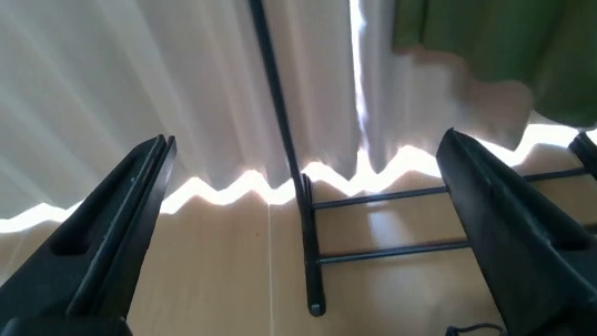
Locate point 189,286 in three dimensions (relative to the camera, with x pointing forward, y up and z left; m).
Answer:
(0.917, -0.302, 0.280)

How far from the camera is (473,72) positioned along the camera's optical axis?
2.162ft

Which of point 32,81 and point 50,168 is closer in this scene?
point 32,81

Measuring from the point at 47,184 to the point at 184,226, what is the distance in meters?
0.430

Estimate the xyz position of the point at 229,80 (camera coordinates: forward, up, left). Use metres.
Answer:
(0.831, 0.203, 0.162)

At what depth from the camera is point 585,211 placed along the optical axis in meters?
0.879

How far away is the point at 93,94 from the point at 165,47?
225mm

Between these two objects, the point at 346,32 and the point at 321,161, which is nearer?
the point at 346,32

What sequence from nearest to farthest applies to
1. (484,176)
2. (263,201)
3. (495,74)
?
(484,176), (495,74), (263,201)

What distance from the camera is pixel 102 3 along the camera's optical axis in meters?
0.657

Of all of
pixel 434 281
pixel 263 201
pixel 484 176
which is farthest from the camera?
pixel 263 201

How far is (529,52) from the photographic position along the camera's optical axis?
1.892ft

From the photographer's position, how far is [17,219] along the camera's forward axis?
1147 mm

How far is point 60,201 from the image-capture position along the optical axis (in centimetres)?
109.5

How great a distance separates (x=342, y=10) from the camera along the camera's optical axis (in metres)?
0.670

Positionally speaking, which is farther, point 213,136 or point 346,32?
point 213,136

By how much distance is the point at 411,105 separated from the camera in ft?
2.959

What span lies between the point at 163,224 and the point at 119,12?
611mm

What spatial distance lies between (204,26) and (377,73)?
37.4cm

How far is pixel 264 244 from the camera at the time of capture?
956 millimetres

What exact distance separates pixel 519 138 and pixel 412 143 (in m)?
0.261

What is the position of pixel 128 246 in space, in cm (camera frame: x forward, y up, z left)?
(10.8, -2.4, 5.2)

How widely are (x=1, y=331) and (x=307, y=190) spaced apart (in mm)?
952
